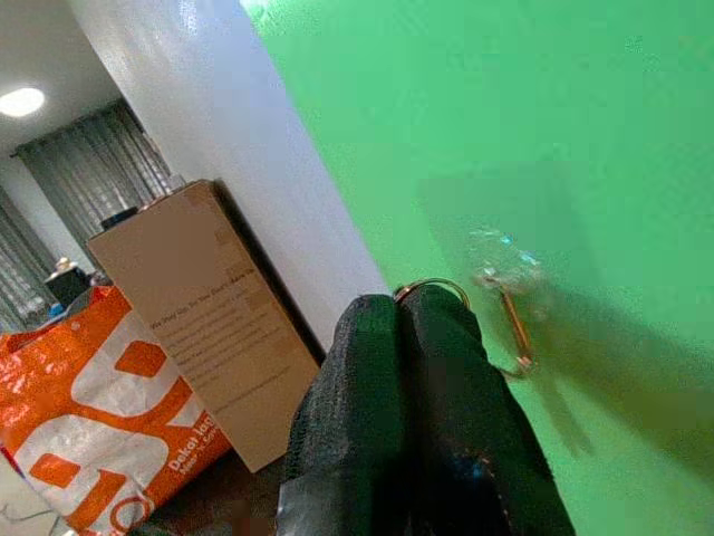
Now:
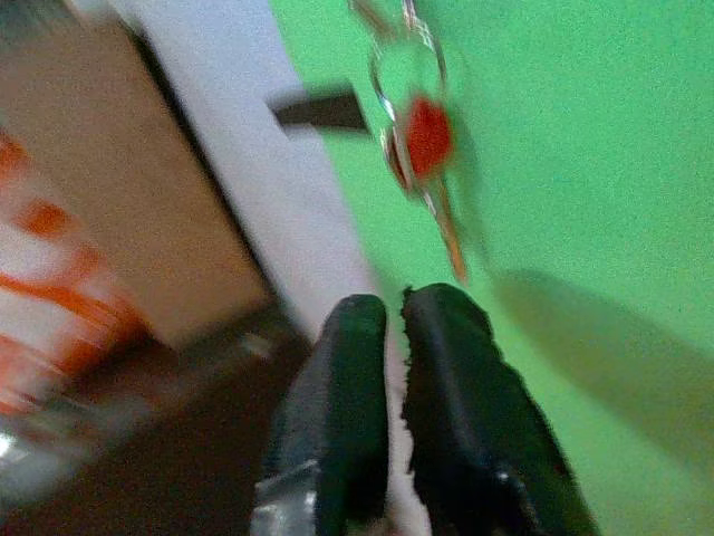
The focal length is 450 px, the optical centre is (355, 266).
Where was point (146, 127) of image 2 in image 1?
[232, 273]
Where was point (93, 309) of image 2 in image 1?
[181, 438]
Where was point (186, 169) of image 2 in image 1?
[267, 306]
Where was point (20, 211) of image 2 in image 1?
[122, 352]
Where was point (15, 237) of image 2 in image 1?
[117, 376]
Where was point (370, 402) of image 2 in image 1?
on the gripper
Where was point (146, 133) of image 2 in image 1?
[232, 278]
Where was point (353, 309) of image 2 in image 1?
on the gripper
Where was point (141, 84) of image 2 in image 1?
[227, 237]
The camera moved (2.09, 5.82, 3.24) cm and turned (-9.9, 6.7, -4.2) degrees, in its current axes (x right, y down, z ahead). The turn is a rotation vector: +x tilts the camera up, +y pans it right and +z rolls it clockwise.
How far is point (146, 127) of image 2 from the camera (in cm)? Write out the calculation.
Same point in image 1: (232, 273)
Lens distortion: small
Without the rotation = (232, 273) rotated by (9.9, -6.7, 4.2) degrees = (174, 182)
Disparity in y = 182 - 127 = 55 px
Pixels from centre = 182 - 266 = -84 px
Depth = (focal length * move down - pixels from centre * move ahead) / disparity = (450 * 5.82 - (-84) * 3.24) / 55 = (2619 - (-272.16)) / 55 = 2891.16 / 55 = 52.6 cm
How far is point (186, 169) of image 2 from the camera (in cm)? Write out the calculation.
Same point in image 1: (267, 306)
Lens distortion: small
Without the rotation = (267, 306) rotated by (9.9, -6.7, 4.2) degrees = (211, 219)
Disparity in y = 219 - 169 = 50 px
Pixels from centre = 219 - 266 = -47 px
Depth = (focal length * move down - pixels from centre * move ahead) / disparity = (450 * 5.82 - (-47) * 3.24) / 50 = (2619 - (-152.28)) / 50 = 2771.28 / 50 = 55.4 cm
